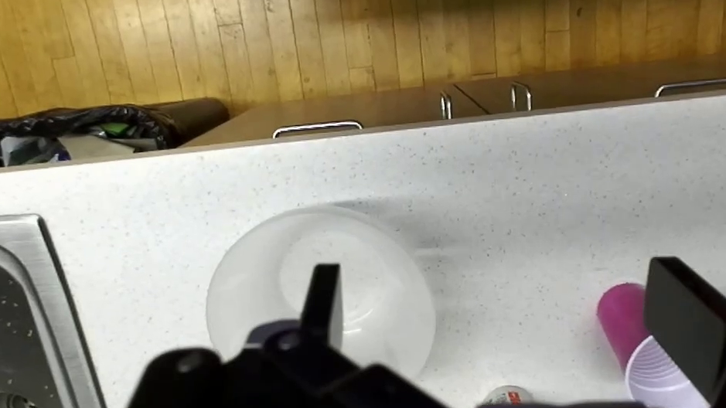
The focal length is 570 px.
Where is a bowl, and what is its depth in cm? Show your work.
Pixel: (383, 311)
Edges: (214, 273), (433, 300)
Size in pixels = √((433 - 214)² + (300 - 273)²) = 221 px
Physical size ≈ 20.6 cm
Distance = focal length × physical size / size in pixels = 570 × 20.6 / 221 = 53.1 cm
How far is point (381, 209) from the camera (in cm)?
54.9
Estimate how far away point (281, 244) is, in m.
0.54
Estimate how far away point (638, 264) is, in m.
0.57
